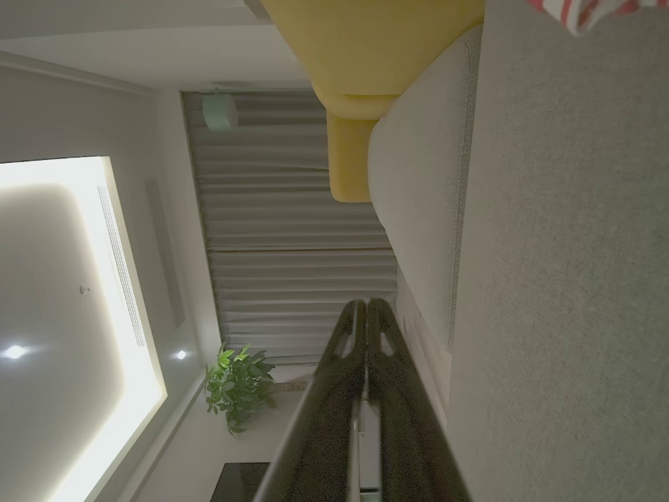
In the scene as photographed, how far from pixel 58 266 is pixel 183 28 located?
6.260 ft

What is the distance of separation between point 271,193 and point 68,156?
1654 mm

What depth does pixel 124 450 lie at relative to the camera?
2.924 m

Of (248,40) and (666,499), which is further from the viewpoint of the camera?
(248,40)

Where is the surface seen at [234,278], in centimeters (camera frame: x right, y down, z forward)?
(-109.3, 31.1, 407.5)

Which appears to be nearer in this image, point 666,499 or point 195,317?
point 666,499

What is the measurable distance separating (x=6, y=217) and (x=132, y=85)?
4.757 ft

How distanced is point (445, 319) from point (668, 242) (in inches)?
20.64

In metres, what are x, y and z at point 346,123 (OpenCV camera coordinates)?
(0.088, -0.907, 2.681)

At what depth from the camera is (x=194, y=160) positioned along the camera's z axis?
3724mm

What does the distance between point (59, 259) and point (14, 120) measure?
944 millimetres

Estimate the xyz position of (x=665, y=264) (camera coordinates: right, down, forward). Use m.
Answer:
(0.128, 0.005, 0.129)

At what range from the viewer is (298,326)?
13.823ft

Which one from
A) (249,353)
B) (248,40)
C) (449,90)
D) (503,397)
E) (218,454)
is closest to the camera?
(503,397)

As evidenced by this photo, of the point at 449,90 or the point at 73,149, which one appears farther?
the point at 73,149

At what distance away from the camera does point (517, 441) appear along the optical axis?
23.6 cm

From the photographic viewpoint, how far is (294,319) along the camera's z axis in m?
4.193

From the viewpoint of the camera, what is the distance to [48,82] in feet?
7.918

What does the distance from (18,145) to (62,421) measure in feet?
6.083

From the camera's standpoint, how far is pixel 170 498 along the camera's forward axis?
2727mm

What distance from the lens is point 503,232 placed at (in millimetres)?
273

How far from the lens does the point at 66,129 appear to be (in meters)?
2.559

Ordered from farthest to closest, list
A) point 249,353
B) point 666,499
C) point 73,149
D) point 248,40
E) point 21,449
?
point 249,353 > point 73,149 > point 21,449 > point 248,40 > point 666,499
